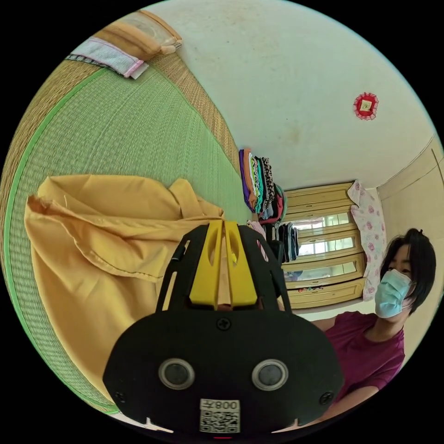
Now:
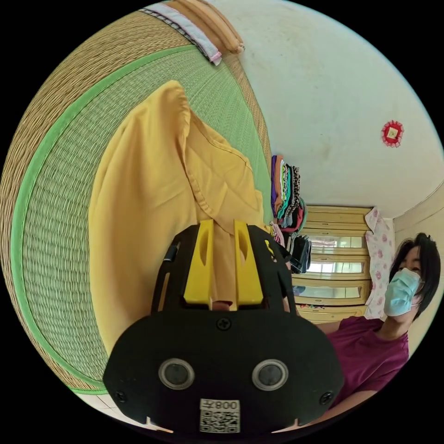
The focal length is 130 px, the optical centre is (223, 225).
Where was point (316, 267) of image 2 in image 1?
[309, 248]
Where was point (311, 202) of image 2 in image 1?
[289, 188]
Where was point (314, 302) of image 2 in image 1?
[311, 284]
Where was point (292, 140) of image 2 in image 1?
[257, 131]
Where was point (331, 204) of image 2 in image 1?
[310, 185]
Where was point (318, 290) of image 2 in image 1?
[315, 271]
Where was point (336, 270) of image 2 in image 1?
[328, 249]
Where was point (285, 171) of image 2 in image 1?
[254, 164]
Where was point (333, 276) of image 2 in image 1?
[327, 255]
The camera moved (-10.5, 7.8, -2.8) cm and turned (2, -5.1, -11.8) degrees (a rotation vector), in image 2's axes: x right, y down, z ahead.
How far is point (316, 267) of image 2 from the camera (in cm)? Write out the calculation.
Same point in image 1: (309, 248)
Lens distortion: too large to triangulate
Depth: about 179.7 cm
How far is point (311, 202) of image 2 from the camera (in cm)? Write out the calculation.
Same point in image 1: (289, 188)
Lens distortion: too large to triangulate
Depth: about 196.5 cm
